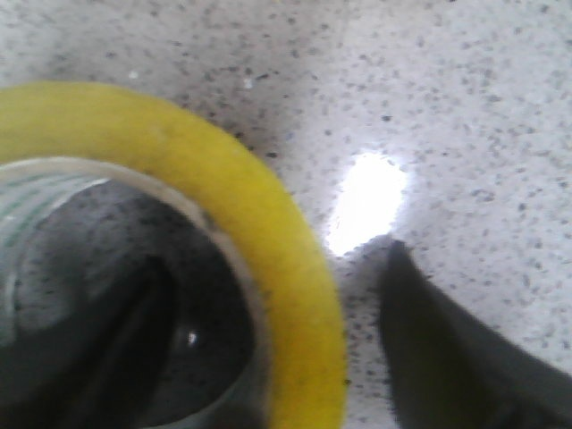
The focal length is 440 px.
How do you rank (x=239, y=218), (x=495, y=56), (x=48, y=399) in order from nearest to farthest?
1. (x=48, y=399)
2. (x=239, y=218)
3. (x=495, y=56)

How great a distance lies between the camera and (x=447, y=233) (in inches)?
5.24

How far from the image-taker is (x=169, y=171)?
0.085m

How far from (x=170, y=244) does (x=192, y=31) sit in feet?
0.212

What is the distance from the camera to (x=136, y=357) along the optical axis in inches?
3.69

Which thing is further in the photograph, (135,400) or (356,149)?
(356,149)

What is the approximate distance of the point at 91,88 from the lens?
0.086 m

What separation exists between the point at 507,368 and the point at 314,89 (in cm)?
9.1

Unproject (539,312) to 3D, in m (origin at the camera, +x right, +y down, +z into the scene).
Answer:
(0.076, 0.036, 0.134)

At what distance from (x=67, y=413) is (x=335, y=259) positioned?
0.272 feet

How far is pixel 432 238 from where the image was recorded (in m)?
0.133

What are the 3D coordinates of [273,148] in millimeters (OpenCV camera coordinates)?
(-4, -14, 133)

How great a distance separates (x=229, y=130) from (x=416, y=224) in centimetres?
6.4

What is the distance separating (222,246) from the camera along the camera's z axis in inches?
3.34

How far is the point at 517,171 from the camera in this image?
13.3cm

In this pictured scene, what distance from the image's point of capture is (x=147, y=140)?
0.277 feet

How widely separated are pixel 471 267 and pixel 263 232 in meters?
0.079

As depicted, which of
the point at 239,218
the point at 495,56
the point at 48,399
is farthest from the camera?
the point at 495,56

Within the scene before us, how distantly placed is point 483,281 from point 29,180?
0.124 metres

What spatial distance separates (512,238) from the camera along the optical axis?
133 millimetres

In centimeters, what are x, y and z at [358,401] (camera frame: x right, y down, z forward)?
(2.2, 6.3, 13.4)

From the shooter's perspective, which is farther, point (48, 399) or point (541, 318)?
point (541, 318)
